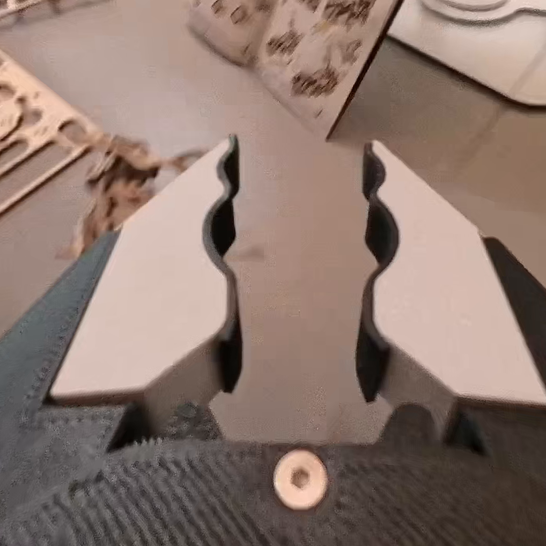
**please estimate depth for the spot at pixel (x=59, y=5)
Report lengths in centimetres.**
33.7 centimetres.

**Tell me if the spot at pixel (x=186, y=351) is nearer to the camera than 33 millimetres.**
No.

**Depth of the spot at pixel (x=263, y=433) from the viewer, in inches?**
7.9 inches.

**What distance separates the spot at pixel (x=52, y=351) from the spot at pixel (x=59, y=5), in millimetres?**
384 millimetres.

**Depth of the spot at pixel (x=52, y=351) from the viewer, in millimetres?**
75 millimetres.

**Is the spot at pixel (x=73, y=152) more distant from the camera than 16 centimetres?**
Yes.

